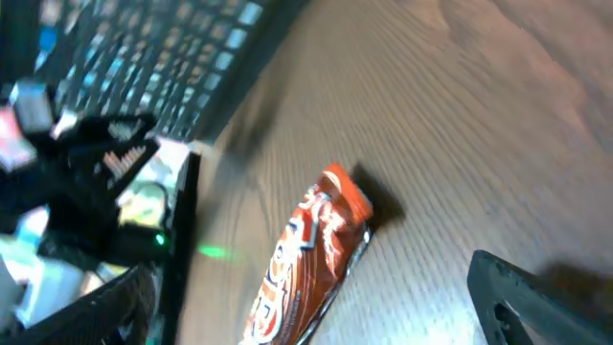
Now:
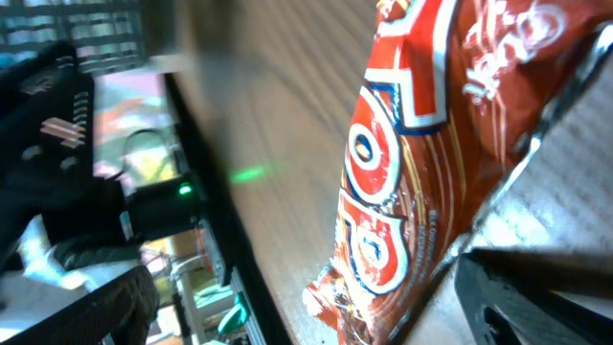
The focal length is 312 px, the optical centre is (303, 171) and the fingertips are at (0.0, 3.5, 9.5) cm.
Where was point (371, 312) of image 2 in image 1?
out of view
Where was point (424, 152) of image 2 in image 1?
[301, 259]
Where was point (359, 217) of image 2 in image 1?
[267, 291]
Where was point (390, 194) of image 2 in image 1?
[283, 277]
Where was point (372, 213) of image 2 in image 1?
[272, 288]
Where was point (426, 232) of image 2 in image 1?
[293, 303]
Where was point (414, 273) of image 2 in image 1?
[283, 332]
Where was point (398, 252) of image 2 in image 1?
[278, 313]
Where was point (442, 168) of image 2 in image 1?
[306, 268]
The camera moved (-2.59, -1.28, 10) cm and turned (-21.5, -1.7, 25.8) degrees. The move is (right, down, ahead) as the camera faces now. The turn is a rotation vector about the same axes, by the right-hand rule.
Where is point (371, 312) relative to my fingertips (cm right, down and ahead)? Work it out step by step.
Same point in image 1: out of view, so can't triangulate
Depth by eye ≈ 11.3 cm
Right of the camera = (x - centre x) × depth / focal length = (371 - 303) × 11.3 / 312 = 2.5 cm
Down from the camera = (y - centre y) × depth / focal length = (312 - 171) × 11.3 / 312 = 5.1 cm
From the fingertips = (right, down, depth) - fingertips = (2.5, 5.1, 11.3) - (0.0, 3.5, 9.5) = (2.5, 1.6, 1.8) cm
Between the fingers? no
